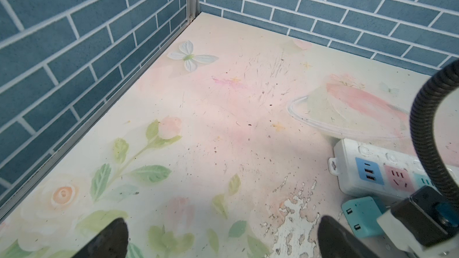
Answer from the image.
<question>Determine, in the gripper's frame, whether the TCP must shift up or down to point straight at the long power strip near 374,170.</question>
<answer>Down.</answer>
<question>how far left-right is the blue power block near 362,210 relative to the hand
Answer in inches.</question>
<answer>Right by 7.3 in.</answer>
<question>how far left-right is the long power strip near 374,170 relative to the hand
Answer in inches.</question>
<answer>Right by 8.9 in.</answer>
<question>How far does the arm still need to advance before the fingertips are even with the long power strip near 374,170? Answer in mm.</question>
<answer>155 mm.</answer>
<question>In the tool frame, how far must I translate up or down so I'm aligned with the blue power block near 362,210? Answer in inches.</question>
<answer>Down by 5.4 in.</answer>
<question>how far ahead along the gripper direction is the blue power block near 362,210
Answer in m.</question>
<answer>0.108 m.</answer>
